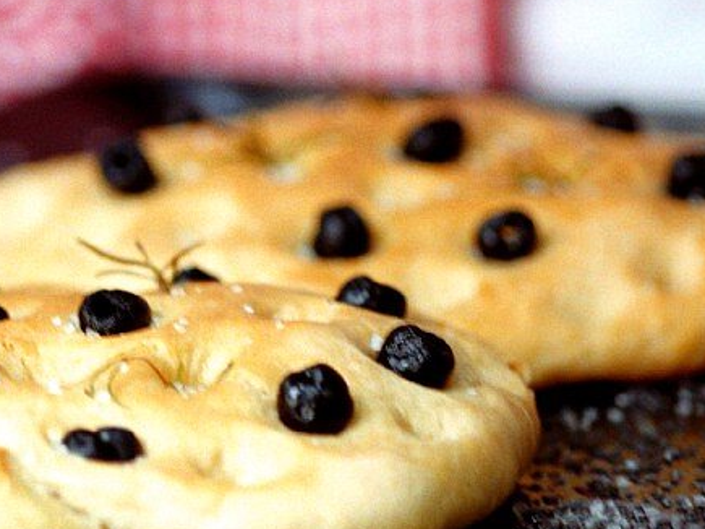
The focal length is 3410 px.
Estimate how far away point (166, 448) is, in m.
0.790
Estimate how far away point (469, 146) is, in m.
1.053
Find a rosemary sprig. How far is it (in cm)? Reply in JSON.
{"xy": [143, 262], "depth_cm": 91.1}
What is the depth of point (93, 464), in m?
0.781
